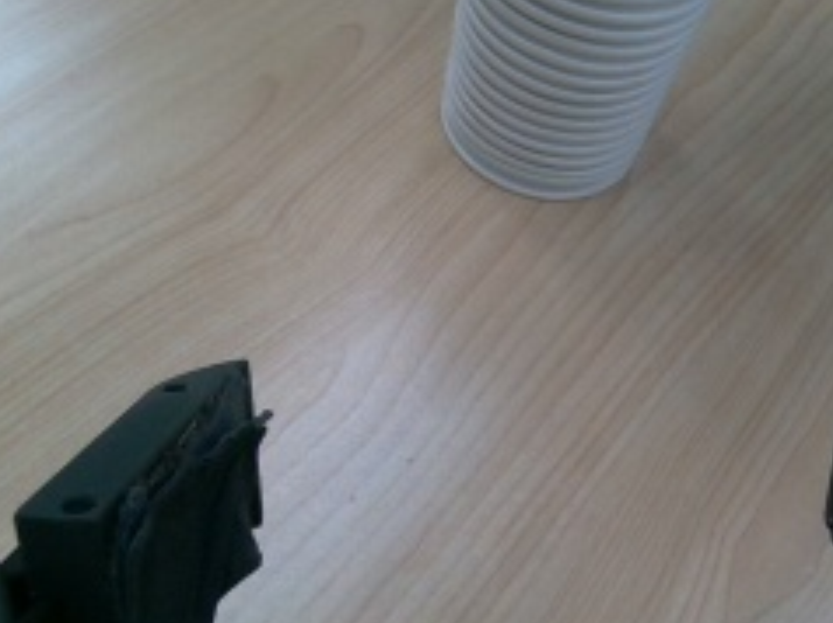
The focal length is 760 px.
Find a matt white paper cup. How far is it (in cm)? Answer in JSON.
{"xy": [568, 50], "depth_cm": 20.8}
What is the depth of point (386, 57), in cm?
27.7
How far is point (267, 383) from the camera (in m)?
0.214
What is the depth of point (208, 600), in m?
0.081
